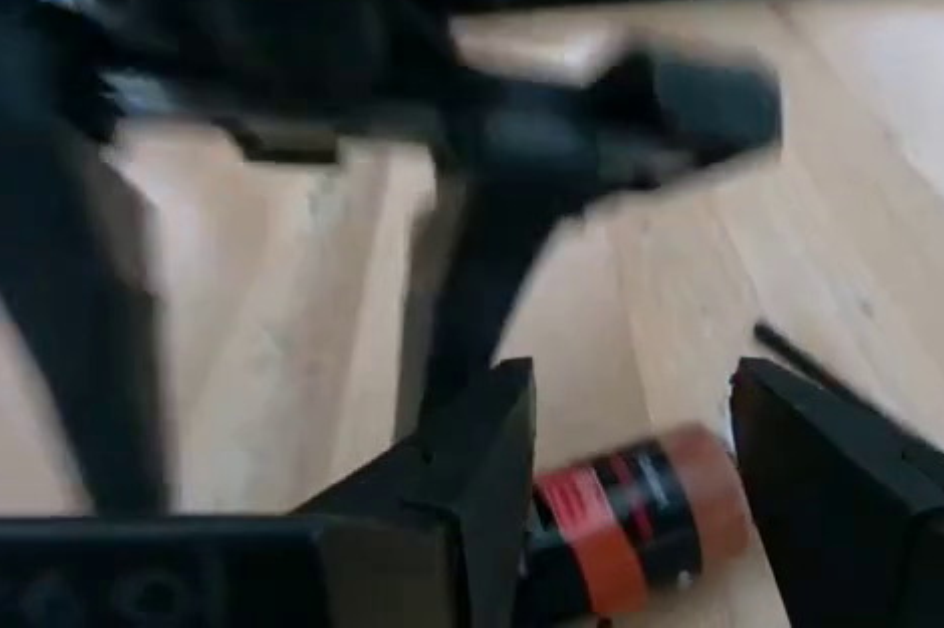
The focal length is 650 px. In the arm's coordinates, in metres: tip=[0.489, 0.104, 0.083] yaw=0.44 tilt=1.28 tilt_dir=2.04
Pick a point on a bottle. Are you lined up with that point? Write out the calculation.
Bottle: pixel (635, 510)
Going straight down, the gripper lands at: (633, 529)
Gap right in the image ≈ 0.001 m
Gap up in the image ≈ 0.004 m
Image right, in the arm's axes = (cos(yaw), sin(yaw)) = (cos(0.44), sin(0.44)) = (0.905, 0.426)
Image up, in the arm's axes = (-sin(yaw), cos(yaw)) = (-0.426, 0.905)
Move = gap right * image right + gap up * image up = 0.001 * (0.905, 0.426) + 0.004 * (-0.426, 0.905) = (-0.001, 0.004) m
Goal = tip + move = (0.489, 0.104) + (-0.001, 0.004) = (0.488, 0.108) m
Length of the move = sqrt((-0.001)^2 + 0.004^2) = 0.004 m
Lined up (within 0.02 m)? 0.004 < 0.02, so yes
